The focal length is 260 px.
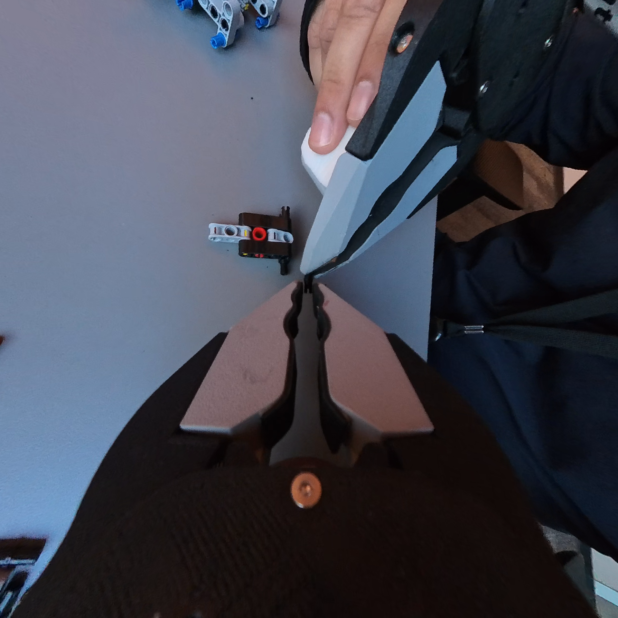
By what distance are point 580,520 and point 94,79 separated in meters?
0.45

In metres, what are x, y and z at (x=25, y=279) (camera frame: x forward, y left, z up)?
(0.109, 0.119, 0.012)

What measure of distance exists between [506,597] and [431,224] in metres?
0.26

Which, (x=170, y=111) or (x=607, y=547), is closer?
(x=170, y=111)

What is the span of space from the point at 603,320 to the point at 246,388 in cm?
27.2

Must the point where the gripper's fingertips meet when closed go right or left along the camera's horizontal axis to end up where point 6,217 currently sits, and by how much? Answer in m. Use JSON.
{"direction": "left", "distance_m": 0.127}

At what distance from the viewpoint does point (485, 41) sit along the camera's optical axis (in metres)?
0.10

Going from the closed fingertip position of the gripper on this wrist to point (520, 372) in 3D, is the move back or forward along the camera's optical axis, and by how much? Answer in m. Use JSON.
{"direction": "forward", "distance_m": 0.079}

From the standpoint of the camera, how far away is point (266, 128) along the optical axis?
17.6cm

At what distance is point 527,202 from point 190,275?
2.65 metres

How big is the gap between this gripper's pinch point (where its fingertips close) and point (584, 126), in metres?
0.34

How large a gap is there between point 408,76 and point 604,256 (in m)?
0.24

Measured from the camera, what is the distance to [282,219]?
0.515 feet

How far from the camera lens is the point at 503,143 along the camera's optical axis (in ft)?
1.30

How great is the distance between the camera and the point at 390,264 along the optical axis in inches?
8.33

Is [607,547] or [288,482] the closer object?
[288,482]

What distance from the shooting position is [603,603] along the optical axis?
1.35 metres

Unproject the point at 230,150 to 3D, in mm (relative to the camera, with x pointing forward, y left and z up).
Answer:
(162, 49, 99)

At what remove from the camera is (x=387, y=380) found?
0.08 metres

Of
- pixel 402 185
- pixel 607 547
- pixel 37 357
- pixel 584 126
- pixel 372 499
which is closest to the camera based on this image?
pixel 372 499

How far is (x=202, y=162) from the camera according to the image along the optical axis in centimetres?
15.2

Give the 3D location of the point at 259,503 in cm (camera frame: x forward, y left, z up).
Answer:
(4.8, 0.9, -3.6)

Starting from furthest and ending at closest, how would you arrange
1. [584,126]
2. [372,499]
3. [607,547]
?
[584,126] → [607,547] → [372,499]

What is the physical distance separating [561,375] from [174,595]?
0.928 ft

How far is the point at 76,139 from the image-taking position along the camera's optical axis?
0.12 m

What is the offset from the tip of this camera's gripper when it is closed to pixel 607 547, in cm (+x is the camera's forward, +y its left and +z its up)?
(5.3, -23.7, -20.3)

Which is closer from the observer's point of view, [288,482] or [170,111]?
[288,482]
